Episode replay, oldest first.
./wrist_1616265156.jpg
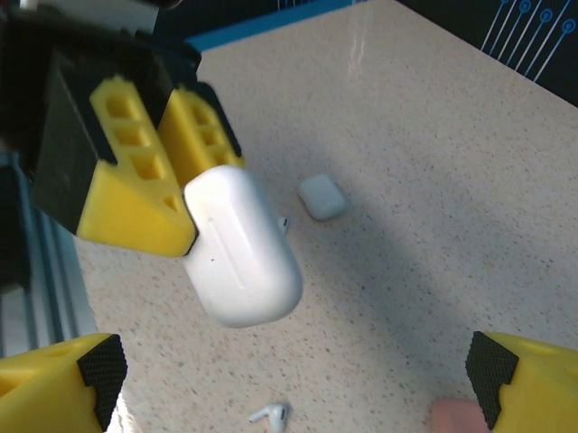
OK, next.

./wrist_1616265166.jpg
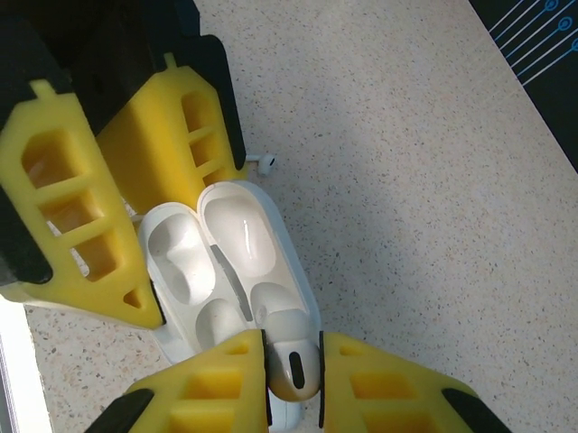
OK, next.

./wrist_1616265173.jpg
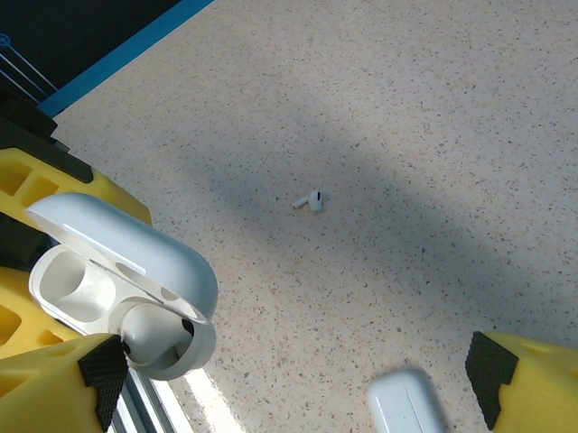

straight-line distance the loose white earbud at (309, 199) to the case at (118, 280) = 26 cm
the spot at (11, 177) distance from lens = 11 cm
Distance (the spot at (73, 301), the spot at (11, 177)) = 5 cm
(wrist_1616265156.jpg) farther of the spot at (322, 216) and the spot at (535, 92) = the spot at (535, 92)
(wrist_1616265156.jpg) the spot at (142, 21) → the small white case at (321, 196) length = 29 cm
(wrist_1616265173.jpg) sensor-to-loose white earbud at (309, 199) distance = 36 cm
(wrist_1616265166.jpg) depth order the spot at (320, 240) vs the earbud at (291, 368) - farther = the spot at (320, 240)
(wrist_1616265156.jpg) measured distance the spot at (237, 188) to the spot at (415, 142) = 42 cm
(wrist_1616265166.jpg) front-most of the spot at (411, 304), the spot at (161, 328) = the spot at (161, 328)
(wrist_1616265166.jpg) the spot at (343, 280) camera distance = 34 cm
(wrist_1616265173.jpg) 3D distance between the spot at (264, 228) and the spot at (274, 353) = 12 cm
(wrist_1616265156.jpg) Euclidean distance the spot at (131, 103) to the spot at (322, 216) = 30 cm
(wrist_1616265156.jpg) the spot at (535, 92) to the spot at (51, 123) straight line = 65 cm
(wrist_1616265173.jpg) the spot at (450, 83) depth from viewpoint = 39 cm
